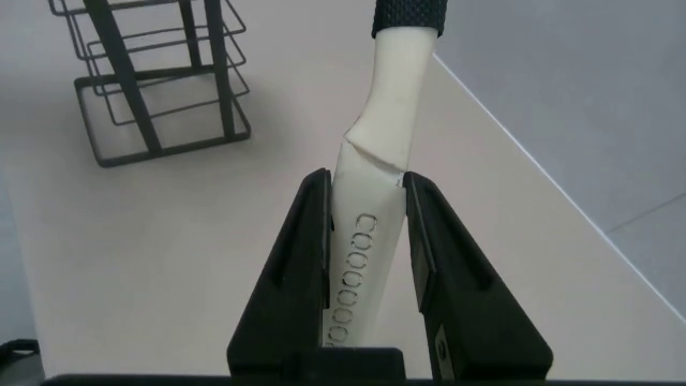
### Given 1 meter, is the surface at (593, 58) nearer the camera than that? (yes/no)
yes

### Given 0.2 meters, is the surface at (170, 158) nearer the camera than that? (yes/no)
no

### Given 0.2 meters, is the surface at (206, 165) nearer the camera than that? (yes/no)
no

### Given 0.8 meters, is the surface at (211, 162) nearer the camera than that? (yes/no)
yes

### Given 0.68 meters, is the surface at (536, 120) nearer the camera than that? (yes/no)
yes

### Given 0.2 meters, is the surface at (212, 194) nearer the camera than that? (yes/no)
no

